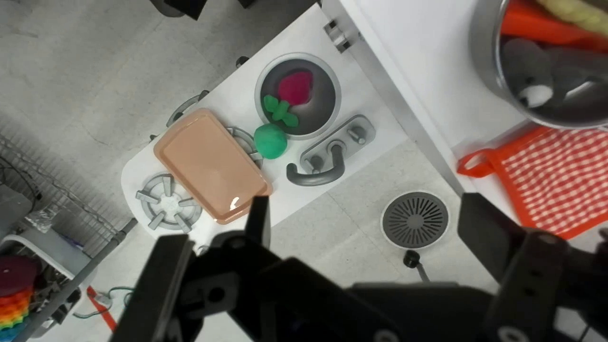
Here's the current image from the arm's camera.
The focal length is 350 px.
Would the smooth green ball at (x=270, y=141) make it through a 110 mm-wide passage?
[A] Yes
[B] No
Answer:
[A]
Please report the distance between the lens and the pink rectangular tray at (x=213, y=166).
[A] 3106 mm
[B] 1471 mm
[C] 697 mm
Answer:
[C]
